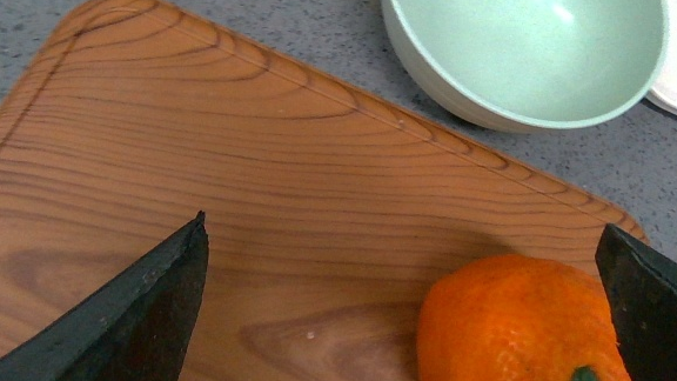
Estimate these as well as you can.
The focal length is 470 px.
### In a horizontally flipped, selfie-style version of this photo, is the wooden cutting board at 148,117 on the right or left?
right

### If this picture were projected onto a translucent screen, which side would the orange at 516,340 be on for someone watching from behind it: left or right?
left

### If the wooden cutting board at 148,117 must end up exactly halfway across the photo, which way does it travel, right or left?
right

